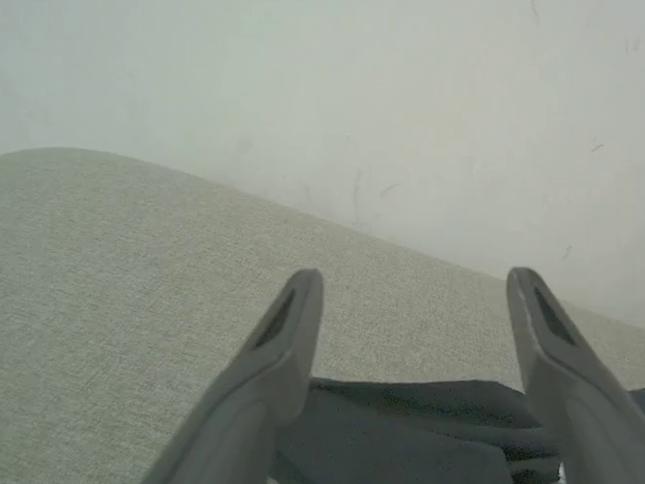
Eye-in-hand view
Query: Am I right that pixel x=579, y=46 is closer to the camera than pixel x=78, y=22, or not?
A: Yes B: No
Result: A
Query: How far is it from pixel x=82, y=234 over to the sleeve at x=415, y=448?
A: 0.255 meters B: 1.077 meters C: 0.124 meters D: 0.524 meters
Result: A
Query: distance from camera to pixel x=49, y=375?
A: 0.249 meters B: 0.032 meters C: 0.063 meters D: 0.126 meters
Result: A
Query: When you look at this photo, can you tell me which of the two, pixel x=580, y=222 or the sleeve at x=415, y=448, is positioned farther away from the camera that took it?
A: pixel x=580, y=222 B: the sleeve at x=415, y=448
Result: A
